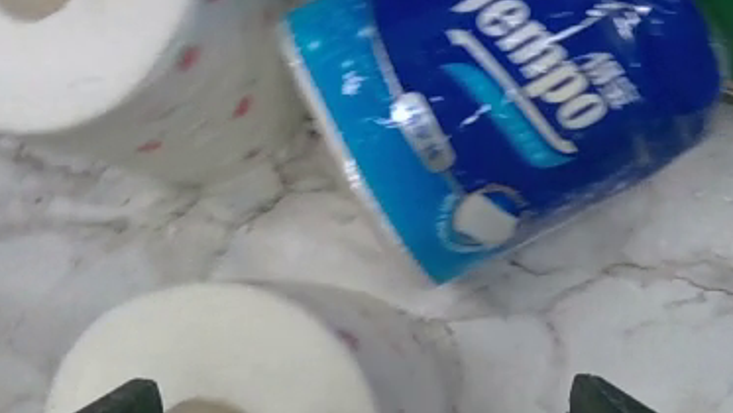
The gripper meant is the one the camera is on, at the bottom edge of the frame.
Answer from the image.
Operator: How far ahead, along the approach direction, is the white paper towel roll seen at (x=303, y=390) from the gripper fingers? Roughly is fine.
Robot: Roughly 4 cm.
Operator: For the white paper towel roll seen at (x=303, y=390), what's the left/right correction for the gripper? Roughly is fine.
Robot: 2 cm left.
